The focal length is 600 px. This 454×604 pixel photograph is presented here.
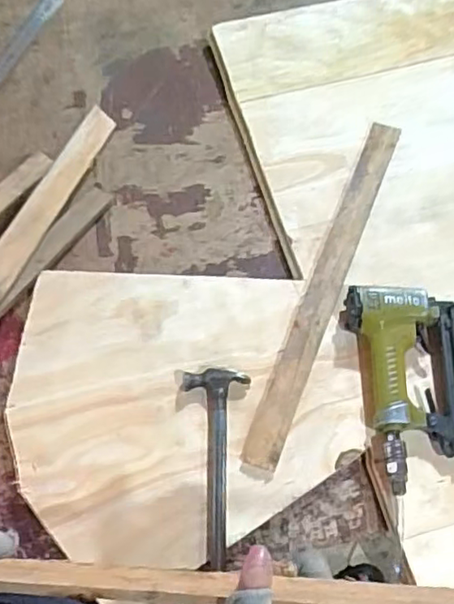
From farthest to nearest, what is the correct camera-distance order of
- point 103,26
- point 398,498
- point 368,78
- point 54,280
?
point 103,26 > point 368,78 > point 54,280 > point 398,498

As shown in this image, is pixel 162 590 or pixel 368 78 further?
pixel 368 78

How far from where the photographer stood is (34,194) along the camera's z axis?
0.82 m

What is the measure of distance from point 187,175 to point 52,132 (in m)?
0.19

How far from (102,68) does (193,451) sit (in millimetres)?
590

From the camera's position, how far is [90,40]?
3.263 ft

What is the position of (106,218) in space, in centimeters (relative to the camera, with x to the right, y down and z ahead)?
(-14.9, -9.5, 82.6)

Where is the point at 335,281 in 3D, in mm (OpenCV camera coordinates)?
(133, -18, 736)

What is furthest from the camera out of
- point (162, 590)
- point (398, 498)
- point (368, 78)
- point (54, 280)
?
point (368, 78)

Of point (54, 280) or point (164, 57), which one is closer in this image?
point (54, 280)

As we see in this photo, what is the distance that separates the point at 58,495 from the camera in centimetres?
62.9

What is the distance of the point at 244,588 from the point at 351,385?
357 mm

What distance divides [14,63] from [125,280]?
1.332 feet

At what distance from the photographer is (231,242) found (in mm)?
803

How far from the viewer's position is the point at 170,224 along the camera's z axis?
0.82m

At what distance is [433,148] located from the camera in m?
0.82

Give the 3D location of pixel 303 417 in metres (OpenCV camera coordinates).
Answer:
(0.087, 0.133, 0.659)

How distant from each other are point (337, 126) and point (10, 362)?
0.52 meters

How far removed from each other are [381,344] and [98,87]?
0.56m

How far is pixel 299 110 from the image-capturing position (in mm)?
872

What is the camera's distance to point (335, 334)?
0.71 meters

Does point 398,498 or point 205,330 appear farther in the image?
point 205,330

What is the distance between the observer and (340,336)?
2.332ft
